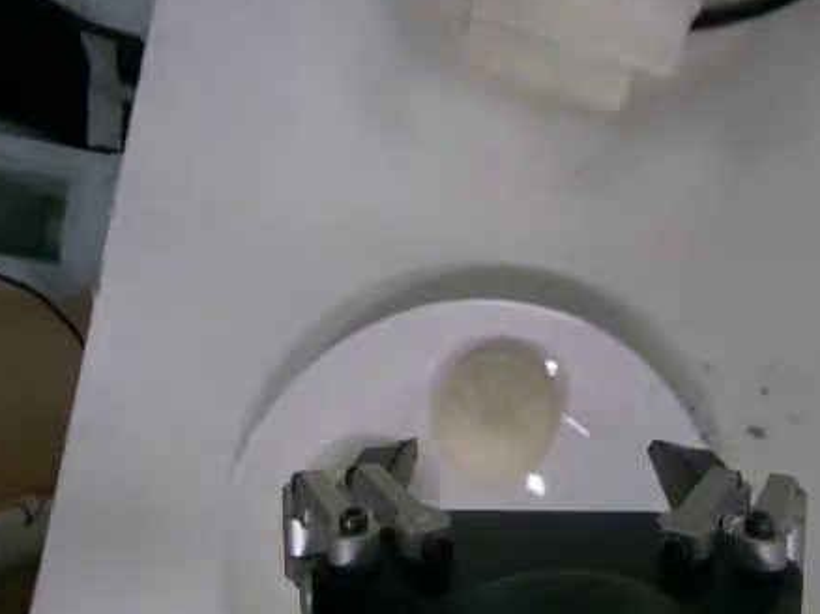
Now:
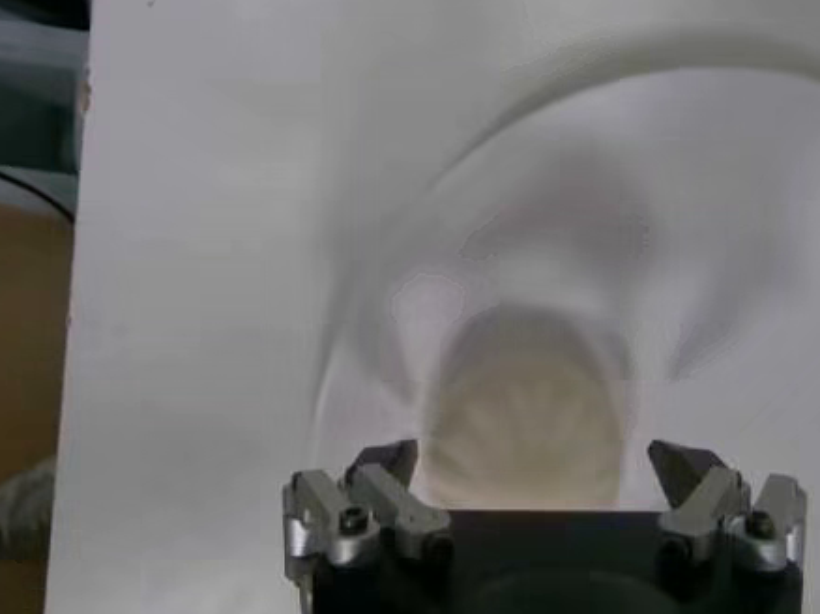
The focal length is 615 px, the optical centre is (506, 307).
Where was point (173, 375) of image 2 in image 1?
[136, 462]
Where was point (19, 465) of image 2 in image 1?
out of view
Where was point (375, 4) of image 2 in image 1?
[288, 227]
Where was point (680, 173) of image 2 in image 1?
[478, 341]
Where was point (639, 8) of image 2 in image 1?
[458, 235]
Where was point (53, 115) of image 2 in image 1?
[43, 203]
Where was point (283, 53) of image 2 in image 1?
[226, 255]
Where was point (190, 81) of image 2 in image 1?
[164, 270]
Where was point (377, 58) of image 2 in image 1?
[287, 261]
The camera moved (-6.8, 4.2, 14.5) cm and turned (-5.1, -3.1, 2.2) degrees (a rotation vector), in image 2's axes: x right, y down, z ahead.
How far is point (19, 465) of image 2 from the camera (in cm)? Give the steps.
Match in image 1: out of view, so can't triangulate
Estimated depth: about 92.1 cm
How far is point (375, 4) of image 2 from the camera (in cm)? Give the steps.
Match in image 1: (288, 227)
Lens distortion: small
With the camera's turn undone = (288, 227) rotated by (5.1, 3.1, -2.2) degrees = (318, 180)
Disparity in y = 180 - 4 = 176 px
Pixels from centre = 180 - 307 = -127 px
Depth = (focal length * move down - pixels from centre * move ahead) / disparity = (615 * 4.2 - (-127) * 14.5) / 176 = (2583 - (-1841.5)) / 176 = 4424.5 / 176 = 25.1 cm
